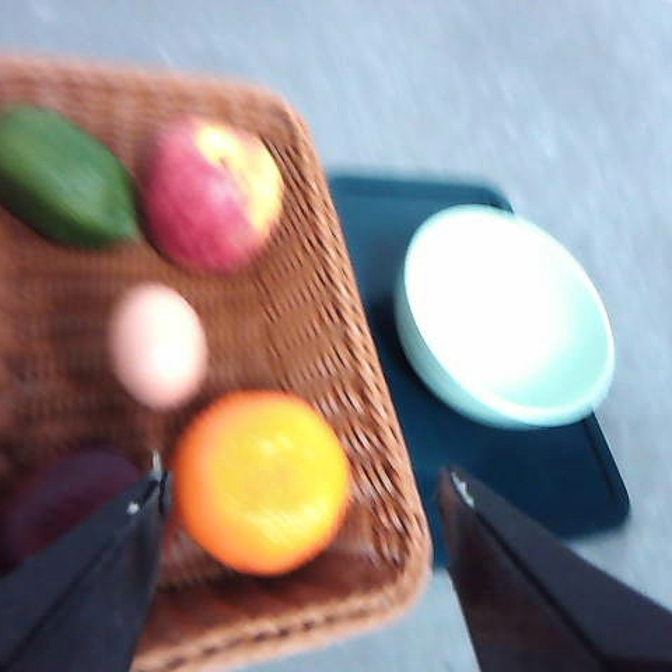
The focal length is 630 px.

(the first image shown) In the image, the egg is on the left.
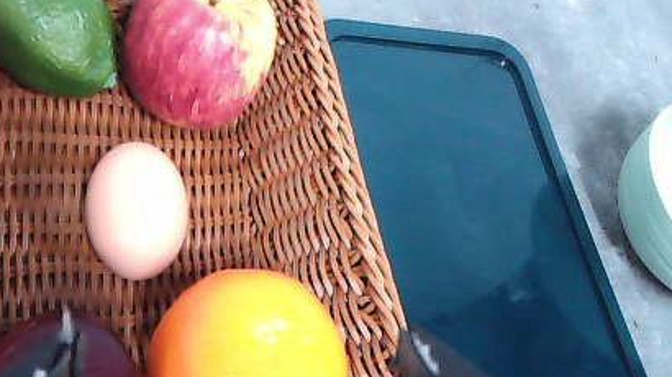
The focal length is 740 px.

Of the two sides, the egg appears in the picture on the left.
